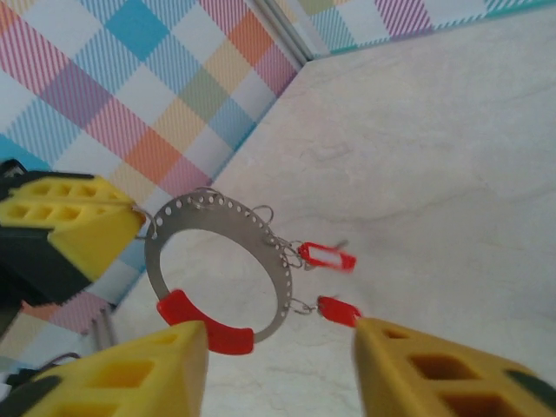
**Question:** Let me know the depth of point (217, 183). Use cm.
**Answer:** 72.2 cm.

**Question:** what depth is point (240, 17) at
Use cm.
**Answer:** 75.2 cm.

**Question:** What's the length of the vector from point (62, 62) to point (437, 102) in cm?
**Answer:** 61.9 cm.

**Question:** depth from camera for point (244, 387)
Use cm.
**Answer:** 37.1 cm.

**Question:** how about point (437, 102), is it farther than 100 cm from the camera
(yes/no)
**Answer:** No.

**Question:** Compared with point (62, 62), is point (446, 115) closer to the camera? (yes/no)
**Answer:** Yes.

